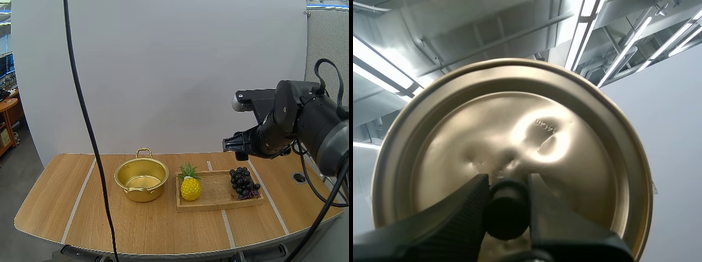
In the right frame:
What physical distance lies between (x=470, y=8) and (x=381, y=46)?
824mm

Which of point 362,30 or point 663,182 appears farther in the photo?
point 362,30

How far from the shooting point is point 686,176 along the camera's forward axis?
437mm

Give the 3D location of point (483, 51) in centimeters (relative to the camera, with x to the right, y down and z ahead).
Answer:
(-49.8, -81.1, 220.3)

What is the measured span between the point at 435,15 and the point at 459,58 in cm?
53.4

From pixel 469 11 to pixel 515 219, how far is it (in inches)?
77.70

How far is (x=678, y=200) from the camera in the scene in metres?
0.428

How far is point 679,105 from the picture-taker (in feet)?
1.704

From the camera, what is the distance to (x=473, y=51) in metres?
2.167

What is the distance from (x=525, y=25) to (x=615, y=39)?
1.485 m

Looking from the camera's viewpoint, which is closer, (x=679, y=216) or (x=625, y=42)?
(x=679, y=216)

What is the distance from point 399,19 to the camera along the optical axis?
1624 millimetres

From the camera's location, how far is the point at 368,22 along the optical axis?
5.167 feet

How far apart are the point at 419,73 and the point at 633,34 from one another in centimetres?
254.1

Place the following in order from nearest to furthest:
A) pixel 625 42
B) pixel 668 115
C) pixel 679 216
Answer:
pixel 679 216
pixel 668 115
pixel 625 42

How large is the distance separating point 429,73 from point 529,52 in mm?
1125

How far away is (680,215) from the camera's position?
422 mm

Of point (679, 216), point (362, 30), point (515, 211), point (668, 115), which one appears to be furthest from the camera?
point (362, 30)

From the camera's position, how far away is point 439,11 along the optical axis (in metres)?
1.653

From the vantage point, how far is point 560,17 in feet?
6.759

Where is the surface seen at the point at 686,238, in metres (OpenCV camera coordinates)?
(0.304, 0.214, 0.414)

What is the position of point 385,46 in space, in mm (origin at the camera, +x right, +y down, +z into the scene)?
(-1244, -711, 1781)

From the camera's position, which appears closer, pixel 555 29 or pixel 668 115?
pixel 668 115
